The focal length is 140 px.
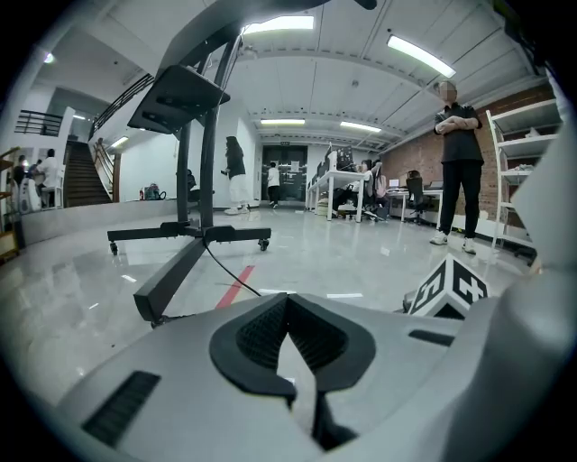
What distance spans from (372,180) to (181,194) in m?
2.750

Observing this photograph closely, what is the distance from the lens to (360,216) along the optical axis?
6.798ft

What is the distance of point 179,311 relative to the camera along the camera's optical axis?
0.228 metres

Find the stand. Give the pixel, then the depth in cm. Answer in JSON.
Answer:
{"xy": [194, 154], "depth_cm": 280.1}

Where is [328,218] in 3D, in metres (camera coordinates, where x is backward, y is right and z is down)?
(-2.113, 0.656, -0.170)

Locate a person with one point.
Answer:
(460, 163)

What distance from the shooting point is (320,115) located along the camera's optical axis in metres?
3.199

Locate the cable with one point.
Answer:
(229, 272)

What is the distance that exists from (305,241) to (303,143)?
5.295 metres

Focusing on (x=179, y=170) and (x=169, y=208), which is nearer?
(x=179, y=170)

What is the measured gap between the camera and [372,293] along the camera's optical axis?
1.110 ft

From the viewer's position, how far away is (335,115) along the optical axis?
316.7 centimetres

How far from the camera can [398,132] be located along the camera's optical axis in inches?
122.18

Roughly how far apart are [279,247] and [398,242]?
3.260ft

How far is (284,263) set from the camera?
0.532 m

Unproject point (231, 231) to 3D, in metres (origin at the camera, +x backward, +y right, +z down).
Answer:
(-0.562, -0.242, 0.009)

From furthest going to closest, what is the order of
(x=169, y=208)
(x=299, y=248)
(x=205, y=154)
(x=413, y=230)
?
(x=169, y=208), (x=413, y=230), (x=299, y=248), (x=205, y=154)

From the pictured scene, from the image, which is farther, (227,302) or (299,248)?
(299,248)

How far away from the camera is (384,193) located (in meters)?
2.258

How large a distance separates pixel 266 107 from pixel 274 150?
6.735 ft
